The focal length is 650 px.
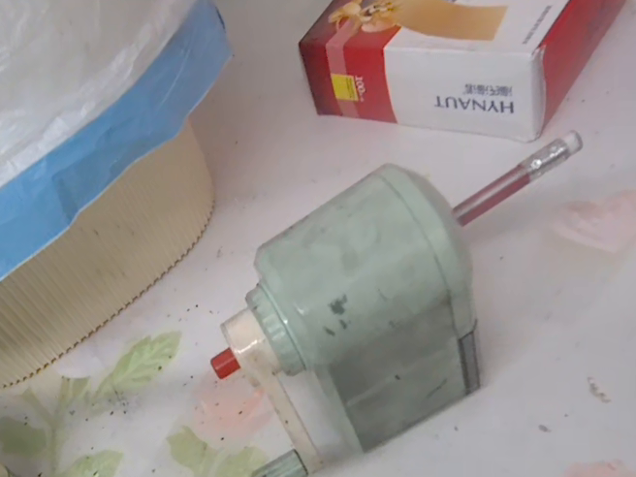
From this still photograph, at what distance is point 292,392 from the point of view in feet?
0.745

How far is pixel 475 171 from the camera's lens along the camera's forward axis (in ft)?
1.158

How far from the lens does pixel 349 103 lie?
40.3cm

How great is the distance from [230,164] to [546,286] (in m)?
0.199

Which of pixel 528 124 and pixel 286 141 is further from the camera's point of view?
pixel 286 141

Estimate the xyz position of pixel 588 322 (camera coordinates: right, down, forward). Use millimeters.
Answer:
(104, 34, 280)

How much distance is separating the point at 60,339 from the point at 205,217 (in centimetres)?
10.5

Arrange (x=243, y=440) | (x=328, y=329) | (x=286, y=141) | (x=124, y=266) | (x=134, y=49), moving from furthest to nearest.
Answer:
(x=286, y=141), (x=124, y=266), (x=243, y=440), (x=134, y=49), (x=328, y=329)

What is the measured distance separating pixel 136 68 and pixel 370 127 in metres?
0.179

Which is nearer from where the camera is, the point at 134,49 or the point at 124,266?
the point at 134,49

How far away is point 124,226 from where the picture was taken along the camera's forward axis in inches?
13.09

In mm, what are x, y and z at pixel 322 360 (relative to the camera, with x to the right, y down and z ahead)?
(0, 39, 218)

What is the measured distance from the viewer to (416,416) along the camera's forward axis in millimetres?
258

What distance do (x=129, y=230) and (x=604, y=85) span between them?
0.792 feet

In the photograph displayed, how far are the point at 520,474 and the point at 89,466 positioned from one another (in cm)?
19.0

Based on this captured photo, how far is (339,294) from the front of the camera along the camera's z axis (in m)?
0.214

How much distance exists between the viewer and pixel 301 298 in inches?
8.42

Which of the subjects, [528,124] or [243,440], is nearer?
[243,440]

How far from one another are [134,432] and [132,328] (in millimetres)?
65

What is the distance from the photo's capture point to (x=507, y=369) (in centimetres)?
27.4

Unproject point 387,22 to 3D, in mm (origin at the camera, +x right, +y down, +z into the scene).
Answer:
(31, -99, 380)

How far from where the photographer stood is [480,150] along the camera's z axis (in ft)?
1.188

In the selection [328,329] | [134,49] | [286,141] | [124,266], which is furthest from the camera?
[286,141]
